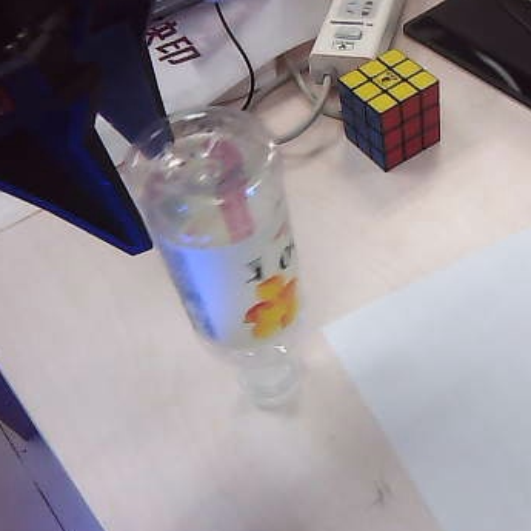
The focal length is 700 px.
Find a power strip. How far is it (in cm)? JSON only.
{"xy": [362, 10], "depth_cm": 62.5}
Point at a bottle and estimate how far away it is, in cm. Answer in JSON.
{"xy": [228, 262], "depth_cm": 31.4}
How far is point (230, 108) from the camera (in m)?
0.617
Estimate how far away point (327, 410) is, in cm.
44.9
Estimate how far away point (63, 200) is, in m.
0.268
